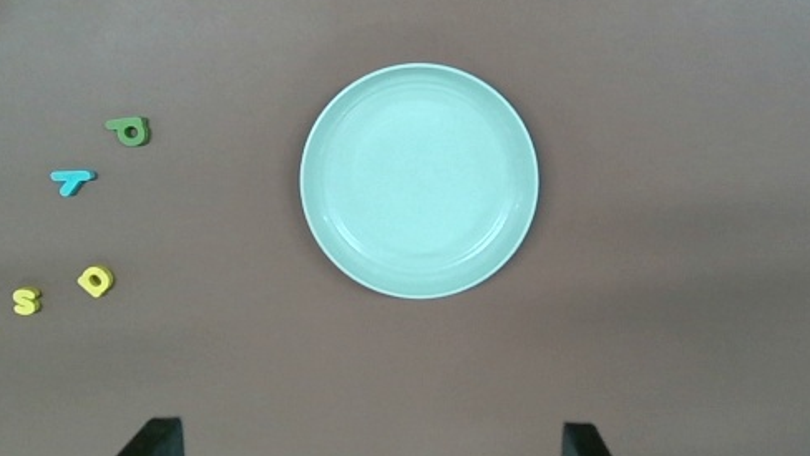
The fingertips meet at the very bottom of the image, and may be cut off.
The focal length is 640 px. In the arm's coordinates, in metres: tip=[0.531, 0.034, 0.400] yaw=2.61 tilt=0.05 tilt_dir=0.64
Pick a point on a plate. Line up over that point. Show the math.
Plate: at (419, 176)
Where the gripper would land: (412, 197)
Offset right in the image ≈ 0.005 m
Offset up in the image ≈ 0.018 m
Image right, in the arm's axes = (cos(yaw), sin(yaw)) = (cos(2.61), sin(2.61)) = (-0.862, 0.507)
Image up, in the arm's axes = (-sin(yaw), cos(yaw)) = (-0.507, -0.862)
Move = offset right × image right + offset up × image up = 0.005 × (-0.862, 0.507) + 0.018 × (-0.507, -0.862) = (-0.013, -0.013) m
Target = tip + move = (0.531, 0.034) + (-0.013, -0.013) = (0.518, 0.021) m
Length of the move = √((-0.013)² + (-0.013)²) = 0.018 m
Already lined up (within 0.02 m)? 0.018 < 0.02, so yes
